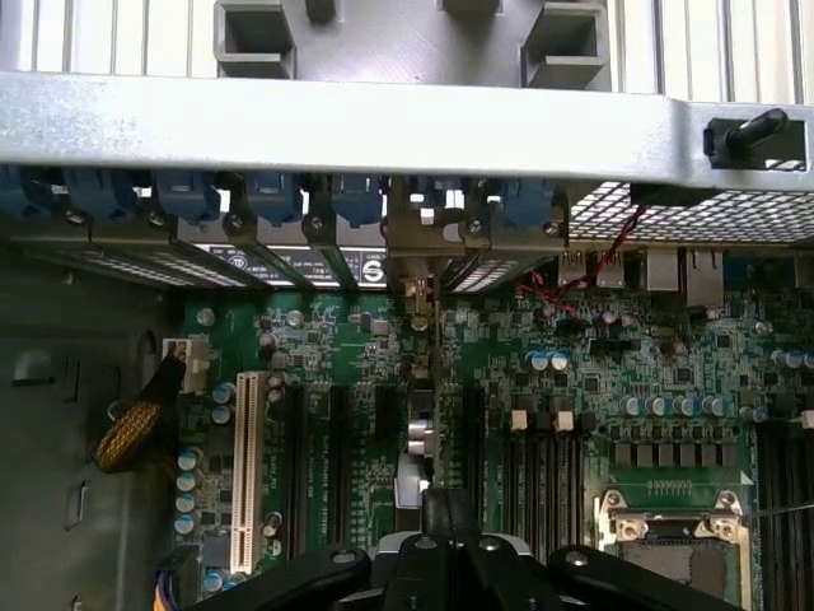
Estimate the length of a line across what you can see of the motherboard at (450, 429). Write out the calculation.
True size ≈ 27.5 cm
Endpoints: (180, 423), (758, 436)
Apparent size = √((758 − 180)² + (436 − 423)²) = 578 px
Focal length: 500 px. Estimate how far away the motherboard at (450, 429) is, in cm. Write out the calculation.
Distance = focal length × true size / apparent size = 500 × 27.5 / 578 = 23.8 cm
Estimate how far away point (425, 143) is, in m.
0.088
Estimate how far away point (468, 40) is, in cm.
26.9
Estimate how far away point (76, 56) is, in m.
0.263
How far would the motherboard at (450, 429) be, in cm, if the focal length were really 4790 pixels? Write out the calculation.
Distance = focal length × true size / apparent size = 4790 × 27.5 / 578 = 227.9 cm
